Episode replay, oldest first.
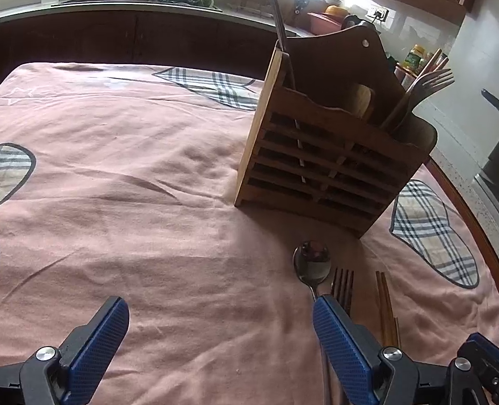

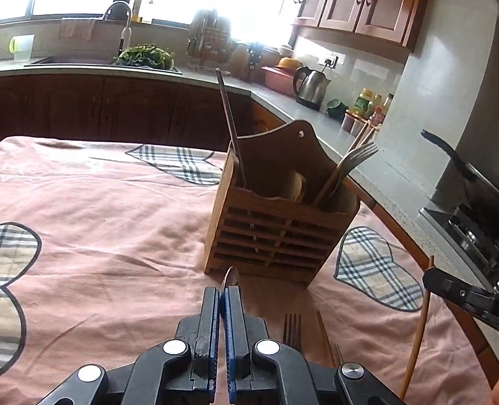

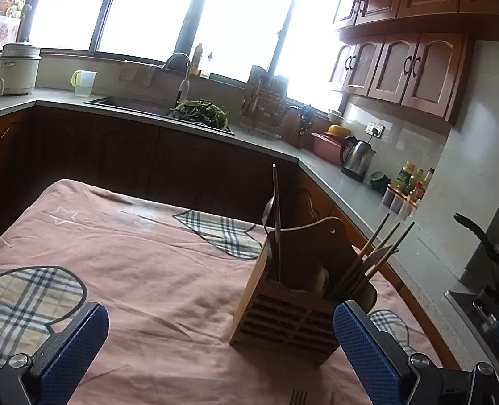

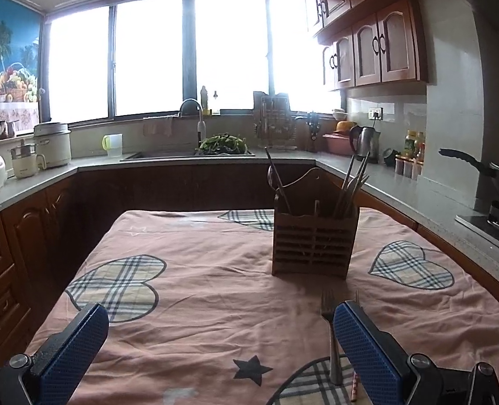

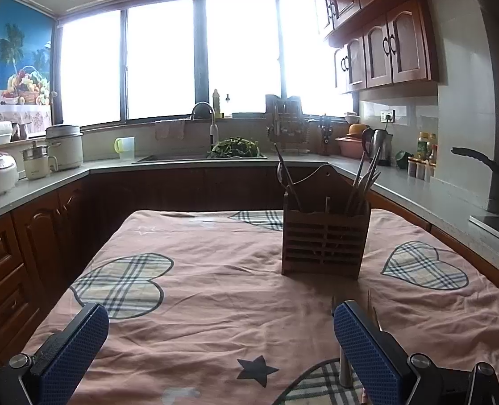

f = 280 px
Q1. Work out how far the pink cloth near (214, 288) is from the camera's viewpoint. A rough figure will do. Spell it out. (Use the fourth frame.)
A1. Forty-three centimetres

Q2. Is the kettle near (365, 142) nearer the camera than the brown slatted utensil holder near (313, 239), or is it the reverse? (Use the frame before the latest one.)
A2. The brown slatted utensil holder

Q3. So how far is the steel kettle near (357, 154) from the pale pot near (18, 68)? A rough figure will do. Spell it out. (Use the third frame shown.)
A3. One hundred ninety-five centimetres

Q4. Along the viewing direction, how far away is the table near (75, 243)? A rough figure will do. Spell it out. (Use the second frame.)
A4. Twenty-seven centimetres

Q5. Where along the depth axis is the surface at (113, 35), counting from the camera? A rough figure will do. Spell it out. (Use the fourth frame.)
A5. One hundred eighty-four centimetres

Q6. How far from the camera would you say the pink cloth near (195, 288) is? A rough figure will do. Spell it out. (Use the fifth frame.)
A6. Forty-one centimetres

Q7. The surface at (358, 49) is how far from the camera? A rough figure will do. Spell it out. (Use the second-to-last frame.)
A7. One hundred thirty-nine centimetres

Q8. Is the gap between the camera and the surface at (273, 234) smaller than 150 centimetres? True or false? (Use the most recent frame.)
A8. True

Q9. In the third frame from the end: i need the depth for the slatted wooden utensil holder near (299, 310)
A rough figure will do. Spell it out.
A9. Thirty centimetres

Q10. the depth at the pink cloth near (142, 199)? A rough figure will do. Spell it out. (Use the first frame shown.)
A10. Twenty-two centimetres

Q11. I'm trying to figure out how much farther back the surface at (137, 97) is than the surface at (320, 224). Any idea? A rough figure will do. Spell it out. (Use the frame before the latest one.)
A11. One hundred sixty centimetres

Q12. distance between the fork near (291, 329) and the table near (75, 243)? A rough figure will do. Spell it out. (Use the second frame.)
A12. Twenty-six centimetres

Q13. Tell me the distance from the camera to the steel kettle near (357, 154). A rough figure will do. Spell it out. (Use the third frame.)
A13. One hundred forty-nine centimetres

